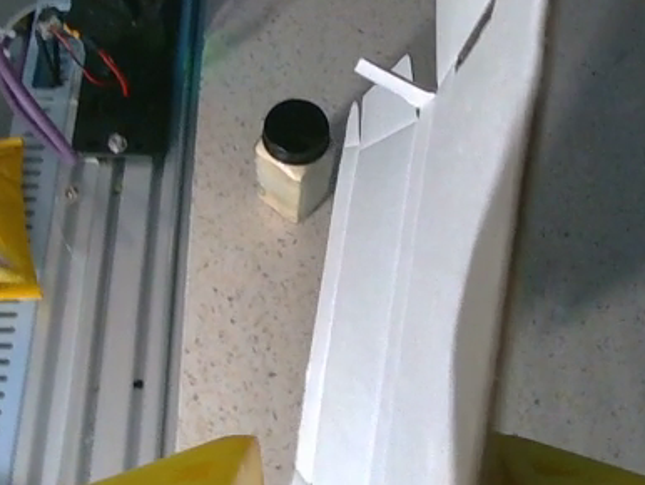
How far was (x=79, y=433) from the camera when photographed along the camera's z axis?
0.446 metres

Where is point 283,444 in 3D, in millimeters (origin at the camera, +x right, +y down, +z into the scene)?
(-26, 137, 451)

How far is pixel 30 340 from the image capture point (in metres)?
0.465

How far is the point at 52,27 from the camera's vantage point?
1.719ft

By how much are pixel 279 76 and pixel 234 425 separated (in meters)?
0.282

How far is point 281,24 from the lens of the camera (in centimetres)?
56.8

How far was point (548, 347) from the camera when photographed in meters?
0.484

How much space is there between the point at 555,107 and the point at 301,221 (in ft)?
0.810

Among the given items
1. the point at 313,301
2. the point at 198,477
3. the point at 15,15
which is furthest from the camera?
the point at 15,15

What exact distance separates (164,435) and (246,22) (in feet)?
1.126

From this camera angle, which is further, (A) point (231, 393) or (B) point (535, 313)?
(B) point (535, 313)

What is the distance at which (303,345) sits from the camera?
18.64 inches

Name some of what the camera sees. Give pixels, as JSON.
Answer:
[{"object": "white sheet", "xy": [441, 234]}]

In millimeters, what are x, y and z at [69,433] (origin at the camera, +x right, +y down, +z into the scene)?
(-167, 127, 446)

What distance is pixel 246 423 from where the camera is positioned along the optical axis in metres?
0.454

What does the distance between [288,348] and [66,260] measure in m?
0.174

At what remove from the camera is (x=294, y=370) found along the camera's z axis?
46.8 cm

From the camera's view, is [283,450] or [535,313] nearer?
[283,450]
